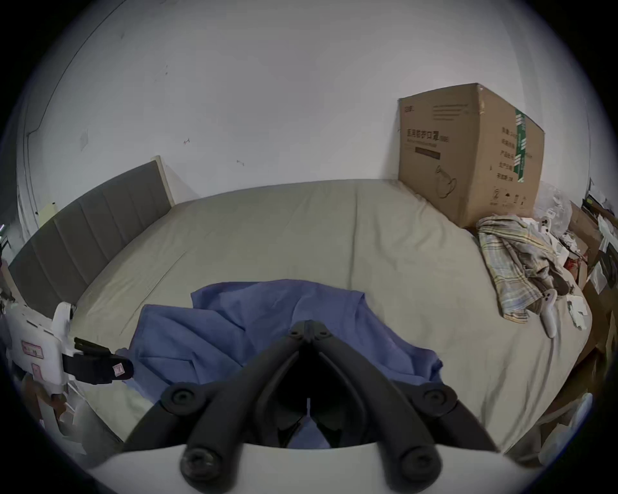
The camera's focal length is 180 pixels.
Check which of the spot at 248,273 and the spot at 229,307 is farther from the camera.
The spot at 248,273
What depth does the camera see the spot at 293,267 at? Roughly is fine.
40 cm
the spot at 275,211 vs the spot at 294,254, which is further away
The spot at 275,211
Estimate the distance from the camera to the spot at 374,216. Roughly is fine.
57 cm
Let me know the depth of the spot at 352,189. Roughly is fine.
81 cm
